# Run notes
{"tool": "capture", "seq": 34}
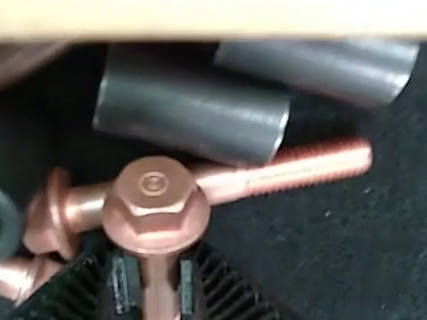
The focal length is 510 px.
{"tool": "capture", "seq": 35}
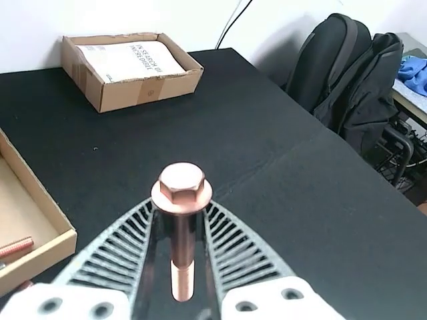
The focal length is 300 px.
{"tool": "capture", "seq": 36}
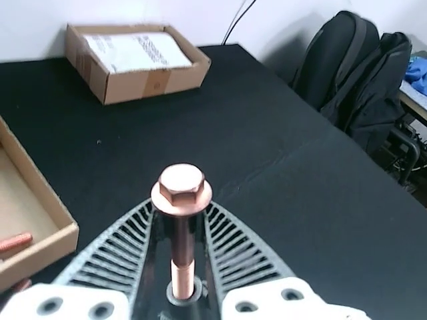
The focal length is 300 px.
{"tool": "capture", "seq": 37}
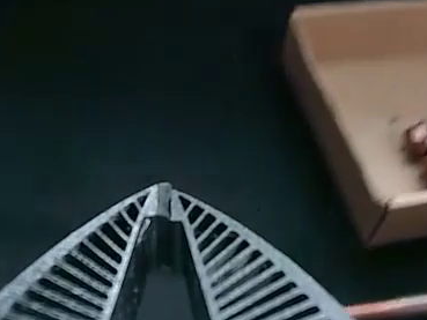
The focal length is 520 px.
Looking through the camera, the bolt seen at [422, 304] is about 324 millimeters away.
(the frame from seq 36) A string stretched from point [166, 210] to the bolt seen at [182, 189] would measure 10 millimeters.
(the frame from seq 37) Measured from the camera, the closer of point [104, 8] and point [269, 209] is point [269, 209].
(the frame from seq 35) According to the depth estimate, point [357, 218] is 531 millimeters from the camera.
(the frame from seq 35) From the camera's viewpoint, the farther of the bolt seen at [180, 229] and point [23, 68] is point [23, 68].
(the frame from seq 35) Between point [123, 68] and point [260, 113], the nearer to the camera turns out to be point [123, 68].
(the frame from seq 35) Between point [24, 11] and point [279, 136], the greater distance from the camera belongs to point [279, 136].
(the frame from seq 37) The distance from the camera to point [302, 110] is 424 millimeters.
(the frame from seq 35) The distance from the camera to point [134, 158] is 470 millimeters.
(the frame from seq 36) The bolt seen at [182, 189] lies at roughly 112 millimeters from the camera.
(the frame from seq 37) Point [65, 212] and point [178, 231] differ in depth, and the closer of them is point [178, 231].
